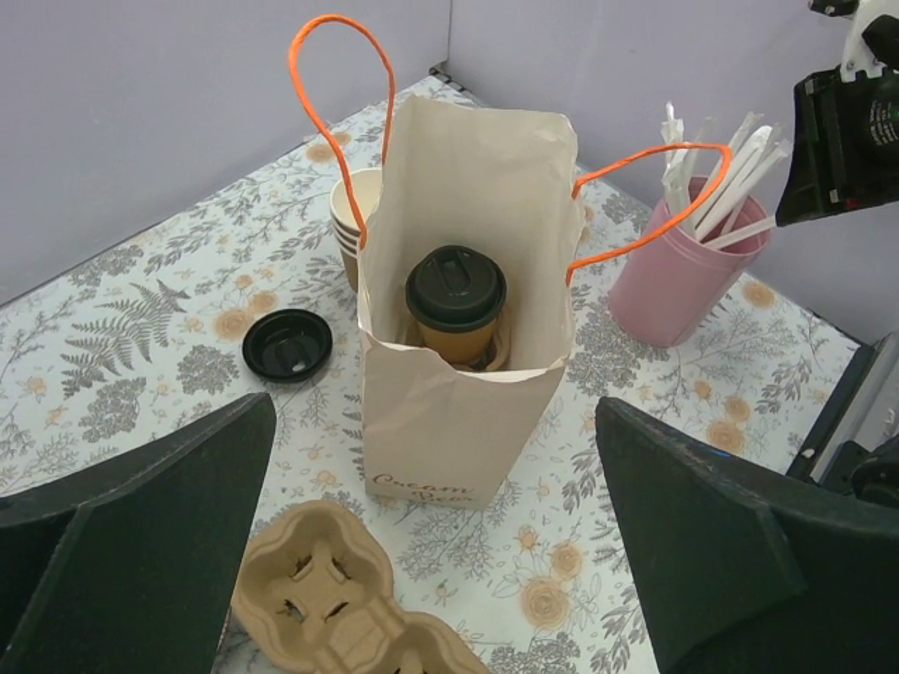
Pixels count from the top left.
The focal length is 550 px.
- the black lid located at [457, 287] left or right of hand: right
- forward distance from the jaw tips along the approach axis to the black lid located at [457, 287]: 10.1 in
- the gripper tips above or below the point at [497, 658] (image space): above
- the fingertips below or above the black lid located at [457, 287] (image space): below
